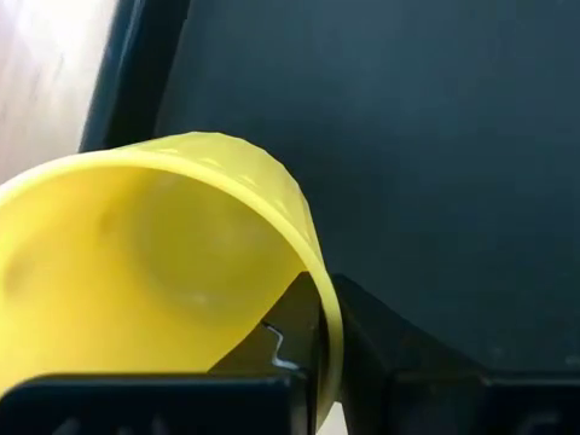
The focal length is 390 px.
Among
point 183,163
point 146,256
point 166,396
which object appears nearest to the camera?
point 166,396

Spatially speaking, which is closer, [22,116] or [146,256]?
[146,256]

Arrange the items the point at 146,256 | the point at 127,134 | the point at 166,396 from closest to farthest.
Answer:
the point at 166,396, the point at 146,256, the point at 127,134

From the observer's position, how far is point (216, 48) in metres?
0.188

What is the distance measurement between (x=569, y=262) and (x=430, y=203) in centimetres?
8.2

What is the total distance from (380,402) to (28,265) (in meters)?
0.100

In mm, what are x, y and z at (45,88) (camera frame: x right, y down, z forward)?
(-125, -66, 198)

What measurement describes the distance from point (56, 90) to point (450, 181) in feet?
0.678

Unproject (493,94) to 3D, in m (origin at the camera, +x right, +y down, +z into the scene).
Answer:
(0.101, -0.061, 0.194)

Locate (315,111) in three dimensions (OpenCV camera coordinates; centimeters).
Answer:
(1.3, -5.2, 19.4)

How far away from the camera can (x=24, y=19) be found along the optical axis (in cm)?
19.2

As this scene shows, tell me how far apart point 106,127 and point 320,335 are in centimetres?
15.1

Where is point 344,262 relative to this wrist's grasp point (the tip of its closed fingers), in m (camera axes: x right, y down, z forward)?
(0.019, 0.004, 0.096)

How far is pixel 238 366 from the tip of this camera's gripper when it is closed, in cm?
5.4

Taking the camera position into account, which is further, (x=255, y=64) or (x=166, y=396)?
(x=255, y=64)

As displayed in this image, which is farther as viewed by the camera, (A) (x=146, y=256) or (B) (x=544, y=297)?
(B) (x=544, y=297)

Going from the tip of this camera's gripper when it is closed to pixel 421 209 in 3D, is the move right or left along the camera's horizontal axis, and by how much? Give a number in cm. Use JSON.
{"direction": "right", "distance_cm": 5.8}

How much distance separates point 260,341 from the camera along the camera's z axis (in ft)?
0.216

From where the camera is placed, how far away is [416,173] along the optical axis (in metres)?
0.200

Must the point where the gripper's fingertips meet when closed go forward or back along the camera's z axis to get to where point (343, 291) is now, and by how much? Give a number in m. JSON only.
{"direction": "back", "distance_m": 0.020}

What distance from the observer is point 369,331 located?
0.230 ft

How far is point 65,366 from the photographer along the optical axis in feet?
0.365

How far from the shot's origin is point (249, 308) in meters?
0.152

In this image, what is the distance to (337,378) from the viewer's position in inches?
3.30

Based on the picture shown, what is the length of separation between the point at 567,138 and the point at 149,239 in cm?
20.7

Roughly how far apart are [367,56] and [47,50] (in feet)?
0.525

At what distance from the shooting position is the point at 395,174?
0.655 feet
